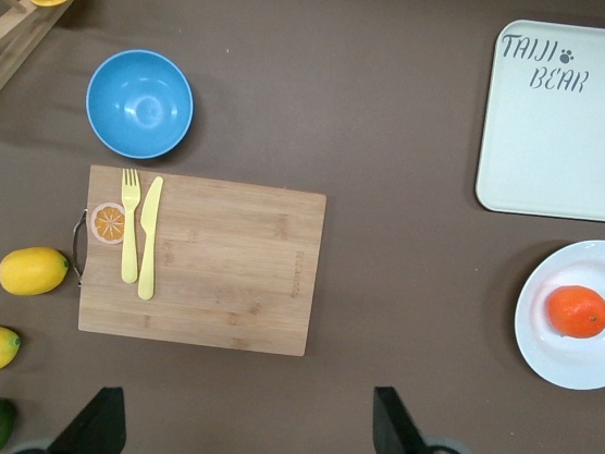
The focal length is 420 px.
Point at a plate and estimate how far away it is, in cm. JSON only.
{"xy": [550, 351], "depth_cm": 63.7}
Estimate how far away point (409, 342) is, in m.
0.634
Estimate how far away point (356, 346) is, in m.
0.632
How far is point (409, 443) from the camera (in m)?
0.114
